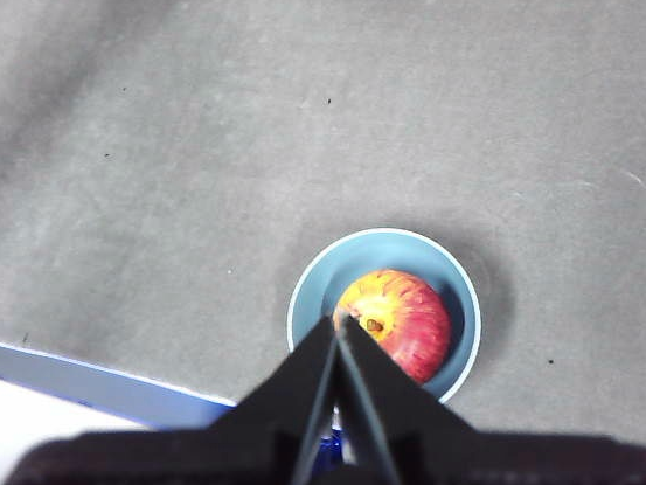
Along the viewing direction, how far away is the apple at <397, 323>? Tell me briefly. From the lens, the apple at <397, 323> is about 31 centimetres away.
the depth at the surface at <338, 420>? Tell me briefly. In this image, the depth of the surface at <338, 420> is roughly 13 centimetres.
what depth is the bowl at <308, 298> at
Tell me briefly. The bowl at <308, 298> has a depth from the camera of 36 centimetres.
